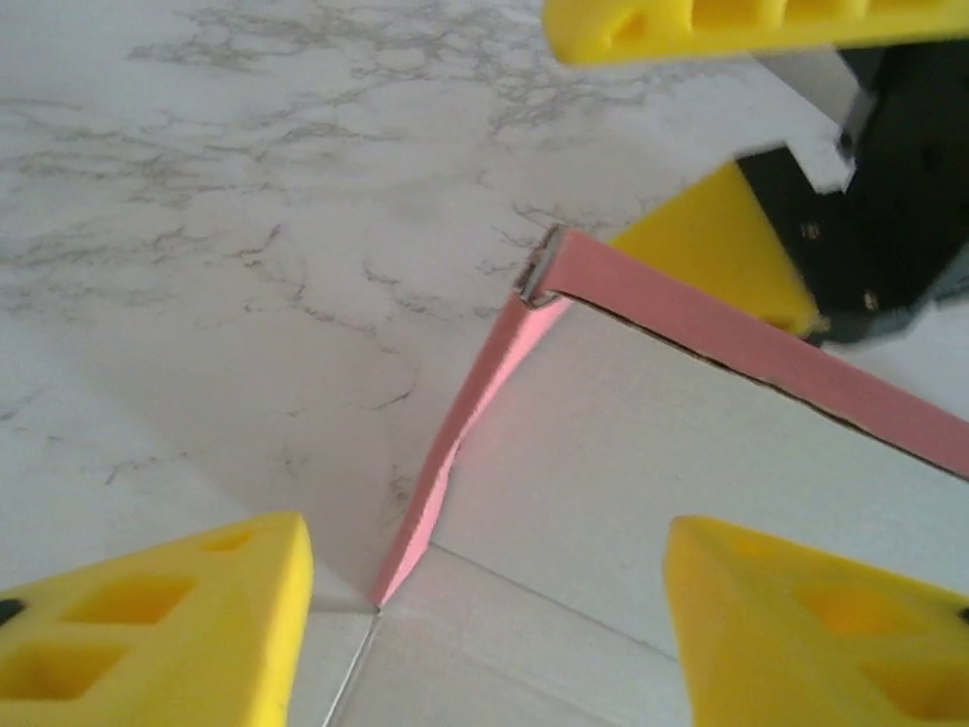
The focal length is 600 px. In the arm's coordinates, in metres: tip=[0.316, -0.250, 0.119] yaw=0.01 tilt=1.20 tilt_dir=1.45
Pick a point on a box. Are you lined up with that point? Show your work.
Box: at (651, 470)
Where the gripper would land, going straight down: (378, 670)
Gap right in the picture ~ 0.048 m
Gap up in the picture ~ 0.033 m
Picture right, in the arm's axes = (cos(yaw), sin(yaw)) = (cos(0.01), sin(0.01)) = (1.000, 0.010)
Picture up, in the arm's axes = (-sin(yaw), cos(yaw)) = (-0.010, 1.000)
Move = gap right * picture right + gap up * picture up = 0.048 * (1.000, 0.010) + 0.033 * (-0.010, 1.000) = (0.048, 0.033) m
New position = tip + move = (0.316, -0.250) + (0.048, 0.033) = (0.364, -0.217) m
Length of the move = sqrt(0.048**2 + 0.033**2) = 0.058 m
Lined up (within 0.02 m)? 0.058 >= 0.02, so no
